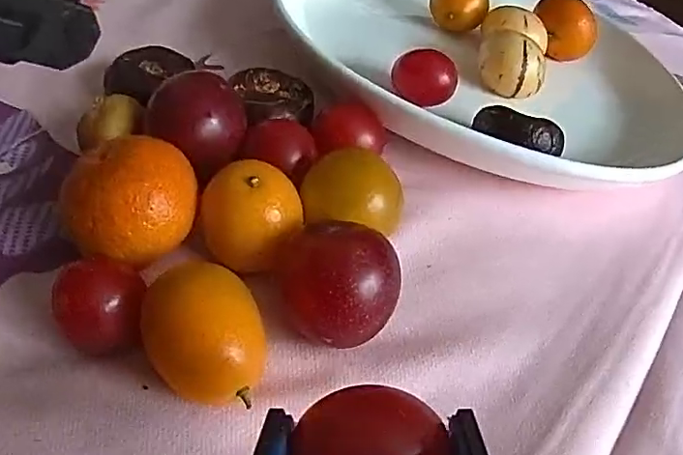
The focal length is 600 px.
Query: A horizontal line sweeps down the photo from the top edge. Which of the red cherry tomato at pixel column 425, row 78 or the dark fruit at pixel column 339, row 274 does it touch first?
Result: the red cherry tomato
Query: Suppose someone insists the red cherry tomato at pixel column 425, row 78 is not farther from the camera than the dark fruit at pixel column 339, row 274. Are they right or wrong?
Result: wrong
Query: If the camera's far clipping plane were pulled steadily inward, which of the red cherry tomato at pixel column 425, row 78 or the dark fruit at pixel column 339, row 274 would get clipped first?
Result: the red cherry tomato
